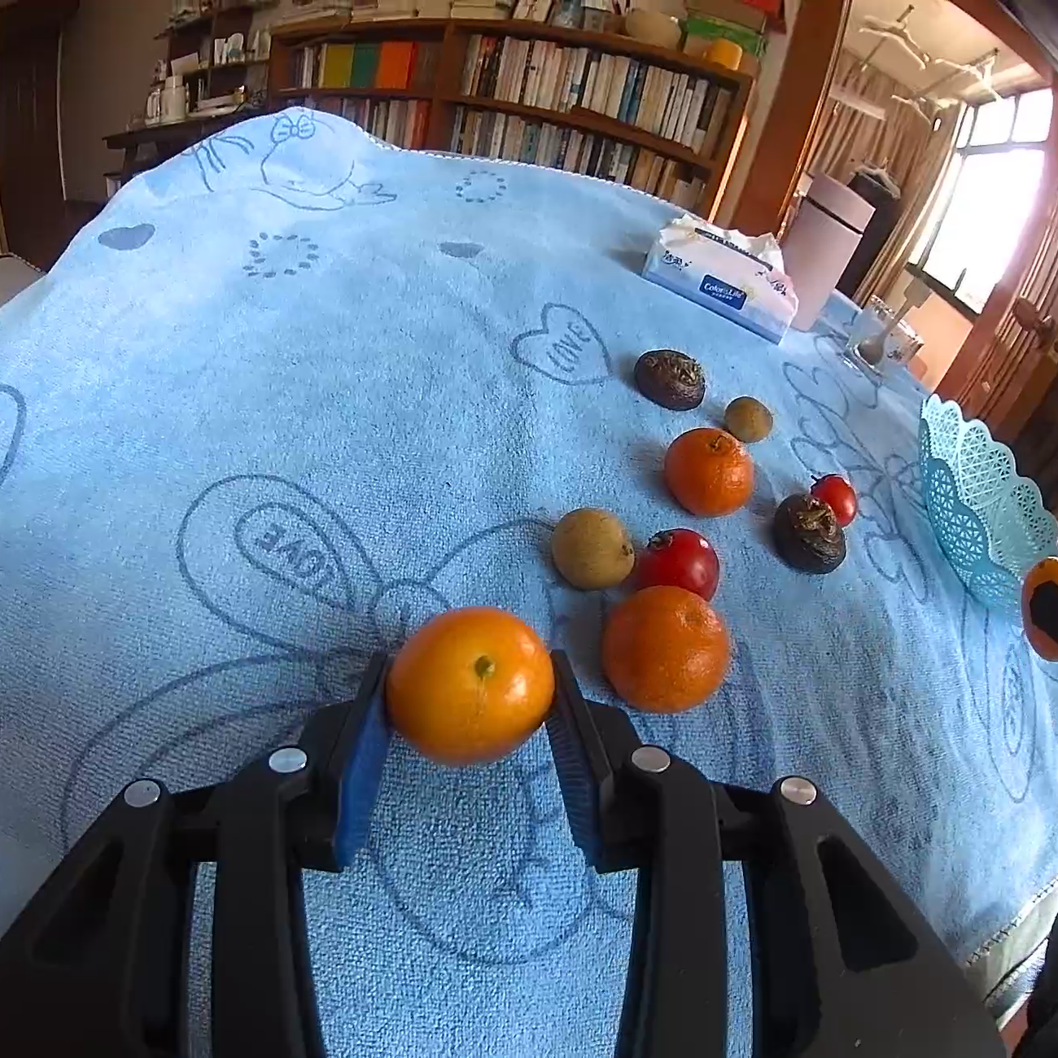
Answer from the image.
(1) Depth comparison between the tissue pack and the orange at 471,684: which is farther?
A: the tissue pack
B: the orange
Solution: A
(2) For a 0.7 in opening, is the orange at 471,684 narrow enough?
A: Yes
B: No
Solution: B
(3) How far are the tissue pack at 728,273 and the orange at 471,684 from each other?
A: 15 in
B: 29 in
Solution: A
